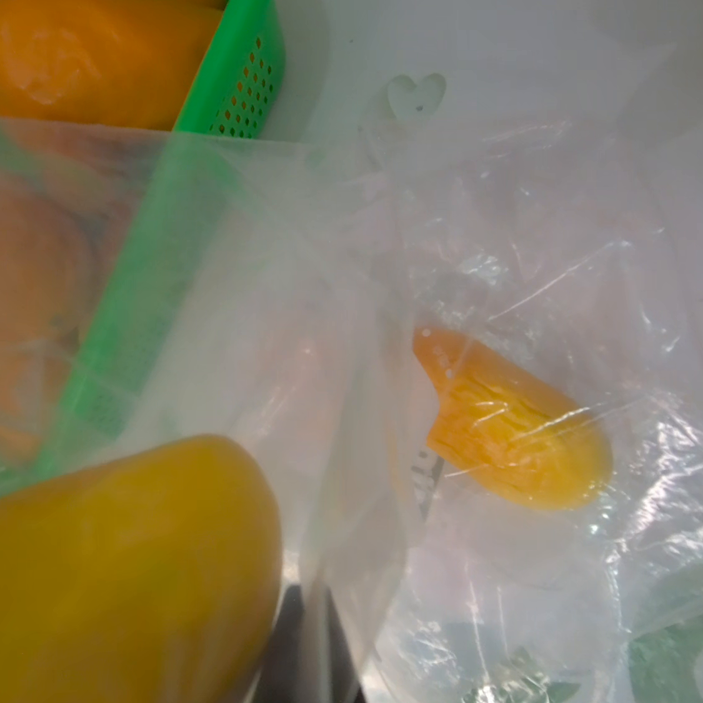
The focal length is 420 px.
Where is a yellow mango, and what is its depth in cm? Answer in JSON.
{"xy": [514, 432], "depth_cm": 20.9}
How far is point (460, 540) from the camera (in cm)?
24.1
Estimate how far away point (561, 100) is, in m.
0.226
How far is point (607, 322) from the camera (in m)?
0.220
